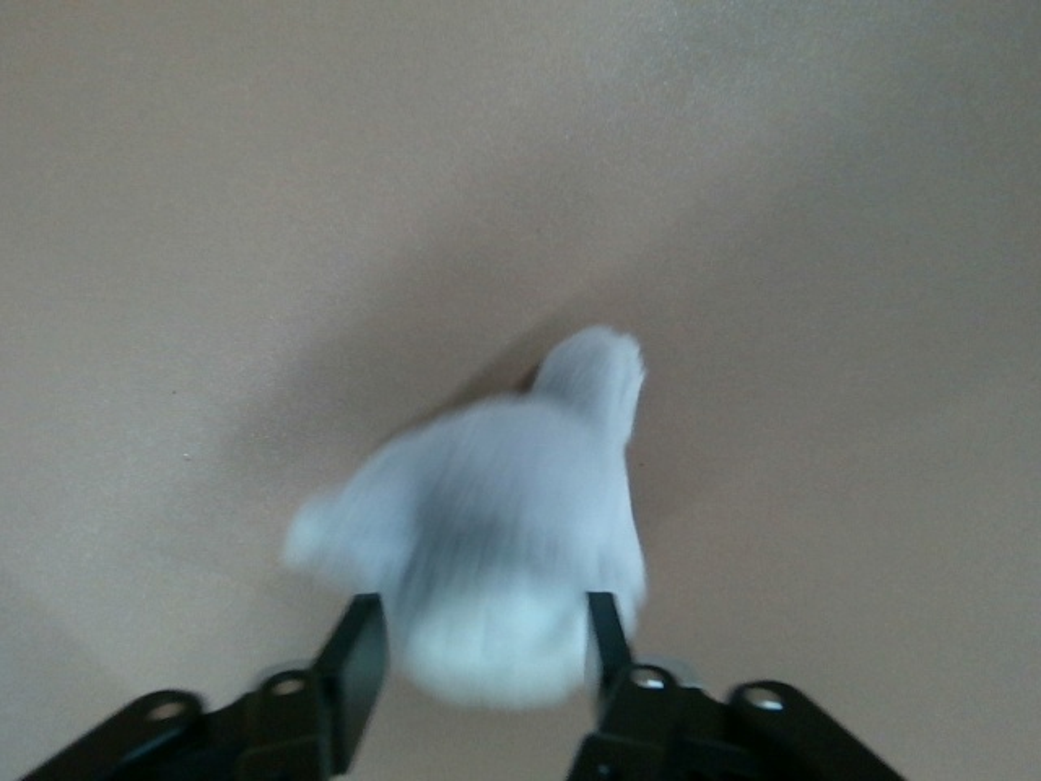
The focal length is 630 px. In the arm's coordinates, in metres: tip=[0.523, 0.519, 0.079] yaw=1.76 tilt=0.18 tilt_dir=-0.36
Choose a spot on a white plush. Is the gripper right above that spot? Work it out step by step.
White plush: at (488, 547)
Spot straight below the gripper: (483, 619)
Error right in the image ≈ 0.001 m
Error up in the image ≈ 0.017 m
Image right, in the arm's axes = (cos(yaw), sin(yaw)) = (cos(1.76), sin(1.76)) = (-0.188, 0.982)
Image up, in the arm's axes = (-sin(yaw), cos(yaw)) = (-0.982, -0.188)
Move = error right · image right + error up · image up = 0.001 · (-0.188, 0.982) + 0.017 · (-0.982, -0.188) = (-0.017, -0.002) m
New position = tip + move = (0.523, 0.519) + (-0.017, -0.002) = (0.506, 0.517) m
Length of the move = √((-0.017)² + (-0.002)²) = 0.017 m
Lined up (within 0.02 m)? 0.017 < 0.02, so yes
